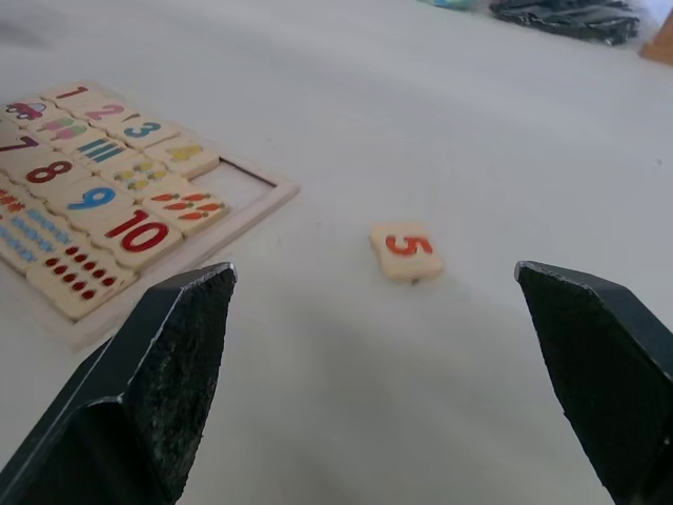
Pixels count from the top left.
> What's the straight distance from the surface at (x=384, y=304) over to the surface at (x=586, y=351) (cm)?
My estimate is 10.1 cm.
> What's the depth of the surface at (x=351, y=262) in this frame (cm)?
Roughly 18.8 cm from the viewpoint.
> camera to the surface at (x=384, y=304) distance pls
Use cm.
Somewhere near 17.2 cm.
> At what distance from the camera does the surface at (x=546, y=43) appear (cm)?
Roughly 45.5 cm.
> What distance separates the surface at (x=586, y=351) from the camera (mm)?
Depth: 74 mm.
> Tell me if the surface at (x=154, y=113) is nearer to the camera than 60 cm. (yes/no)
Yes
